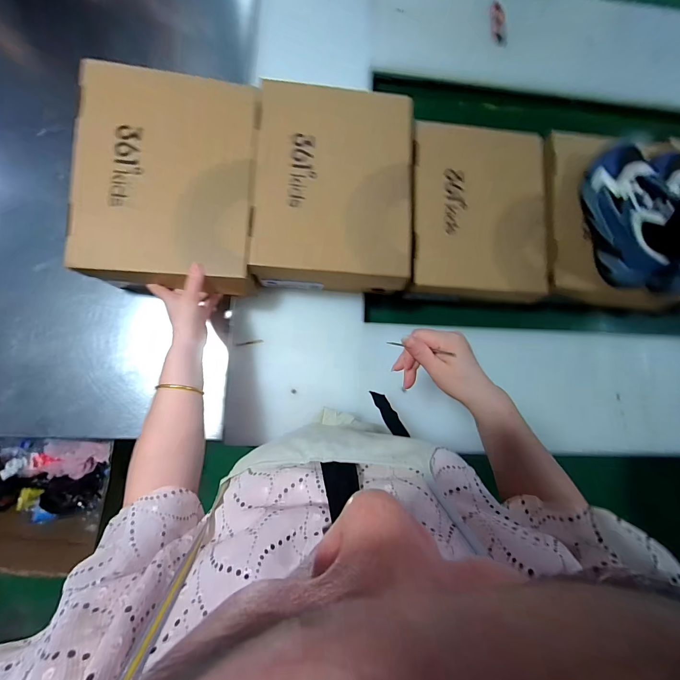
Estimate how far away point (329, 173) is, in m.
0.515
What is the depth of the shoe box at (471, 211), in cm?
63.5
